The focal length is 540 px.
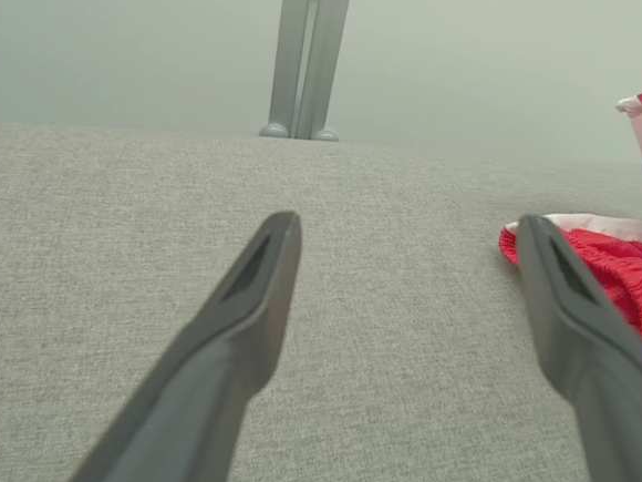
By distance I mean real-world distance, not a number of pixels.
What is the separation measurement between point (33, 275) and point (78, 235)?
0.03 m

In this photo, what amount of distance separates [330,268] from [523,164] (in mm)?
266

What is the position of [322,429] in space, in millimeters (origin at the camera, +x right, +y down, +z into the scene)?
(2, 74, 221)

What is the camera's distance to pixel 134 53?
2.159 feet

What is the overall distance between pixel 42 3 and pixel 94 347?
52.4 centimetres

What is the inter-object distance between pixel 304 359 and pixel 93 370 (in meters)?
0.08

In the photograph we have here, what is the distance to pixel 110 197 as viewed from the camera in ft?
1.06

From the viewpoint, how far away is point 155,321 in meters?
0.25

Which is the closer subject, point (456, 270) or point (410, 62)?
point (456, 270)

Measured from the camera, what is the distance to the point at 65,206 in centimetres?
31.1

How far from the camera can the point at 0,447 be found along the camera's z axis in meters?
0.20

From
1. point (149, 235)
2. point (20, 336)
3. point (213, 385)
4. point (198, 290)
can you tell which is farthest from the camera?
point (149, 235)

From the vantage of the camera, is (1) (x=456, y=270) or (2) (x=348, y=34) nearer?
(1) (x=456, y=270)

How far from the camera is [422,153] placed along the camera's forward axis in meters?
0.46

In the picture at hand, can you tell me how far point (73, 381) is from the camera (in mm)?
224

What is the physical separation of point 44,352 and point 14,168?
5.98 inches

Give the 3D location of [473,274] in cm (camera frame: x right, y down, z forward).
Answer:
(9.0, 1.9, 31.1)

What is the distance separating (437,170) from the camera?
43.0cm

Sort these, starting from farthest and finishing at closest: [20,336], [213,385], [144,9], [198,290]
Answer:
[144,9]
[198,290]
[20,336]
[213,385]

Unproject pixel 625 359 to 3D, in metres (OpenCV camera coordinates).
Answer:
(0.041, 0.016, 0.069)

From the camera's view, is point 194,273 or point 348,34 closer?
point 194,273

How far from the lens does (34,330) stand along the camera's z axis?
241mm

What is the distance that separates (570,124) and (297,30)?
469 mm
